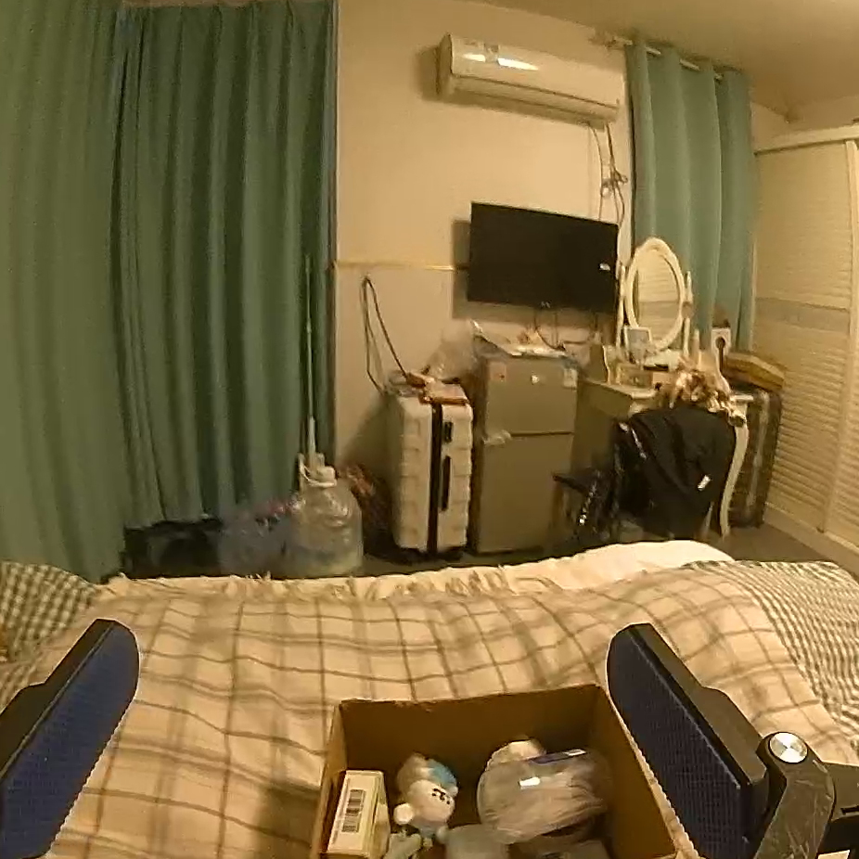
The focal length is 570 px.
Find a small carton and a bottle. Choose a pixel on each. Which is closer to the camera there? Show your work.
Small carton: at (359, 823), depth ≈ 30.2 cm
Bottle: at (324, 517), depth ≈ 188.5 cm
Comparison: 30.2 < 188.5
Answer: small carton
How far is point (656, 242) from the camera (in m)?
2.339
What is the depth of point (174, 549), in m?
2.264
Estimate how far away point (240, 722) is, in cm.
47.3
